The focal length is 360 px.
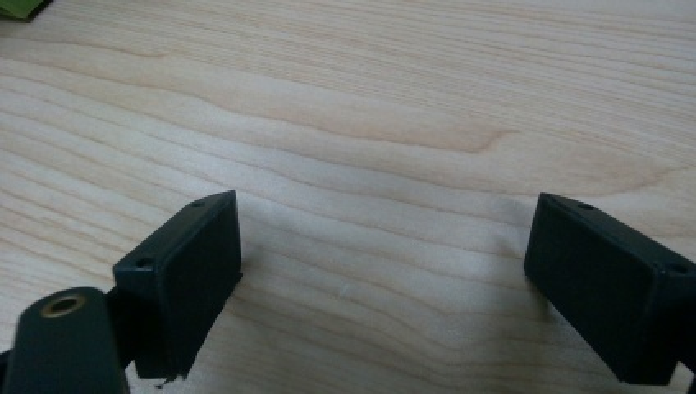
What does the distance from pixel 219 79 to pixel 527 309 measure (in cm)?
12.9

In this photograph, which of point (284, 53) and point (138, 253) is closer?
point (138, 253)

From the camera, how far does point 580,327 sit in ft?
0.239

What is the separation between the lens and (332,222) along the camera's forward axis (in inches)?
4.22

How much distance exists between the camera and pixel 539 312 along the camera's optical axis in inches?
3.71

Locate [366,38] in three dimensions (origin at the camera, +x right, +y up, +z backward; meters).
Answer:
(0.008, 0.064, -0.145)

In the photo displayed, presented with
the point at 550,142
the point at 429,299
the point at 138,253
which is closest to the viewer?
the point at 138,253

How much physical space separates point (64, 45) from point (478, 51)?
0.550ft

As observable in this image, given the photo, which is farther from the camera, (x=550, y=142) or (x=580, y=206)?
(x=550, y=142)

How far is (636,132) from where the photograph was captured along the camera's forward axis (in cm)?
12.1

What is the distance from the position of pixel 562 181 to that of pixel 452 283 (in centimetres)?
5.1

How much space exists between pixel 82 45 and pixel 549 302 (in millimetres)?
193

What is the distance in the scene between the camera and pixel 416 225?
10.6 centimetres

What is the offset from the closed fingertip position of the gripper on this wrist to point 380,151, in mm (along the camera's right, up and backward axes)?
(2, 21, -6)

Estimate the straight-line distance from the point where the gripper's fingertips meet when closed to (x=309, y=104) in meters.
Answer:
0.048

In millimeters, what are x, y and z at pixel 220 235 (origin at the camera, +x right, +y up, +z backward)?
(-28, -9, -79)

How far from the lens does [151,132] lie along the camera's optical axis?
0.406 ft

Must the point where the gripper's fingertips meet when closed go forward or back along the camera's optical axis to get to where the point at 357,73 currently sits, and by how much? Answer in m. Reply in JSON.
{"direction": "forward", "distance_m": 0.023}

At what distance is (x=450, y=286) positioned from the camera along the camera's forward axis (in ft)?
0.321

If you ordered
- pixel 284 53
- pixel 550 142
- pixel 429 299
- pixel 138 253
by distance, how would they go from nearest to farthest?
pixel 138 253, pixel 429 299, pixel 550 142, pixel 284 53

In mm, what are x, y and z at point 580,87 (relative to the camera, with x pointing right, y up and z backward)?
(86, 40, -131)

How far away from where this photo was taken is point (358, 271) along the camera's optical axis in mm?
100

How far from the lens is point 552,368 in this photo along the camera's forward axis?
0.088 metres

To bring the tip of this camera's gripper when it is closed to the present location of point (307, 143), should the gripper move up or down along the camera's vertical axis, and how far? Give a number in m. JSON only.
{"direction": "up", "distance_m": 0.024}

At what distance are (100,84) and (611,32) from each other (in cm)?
20.3
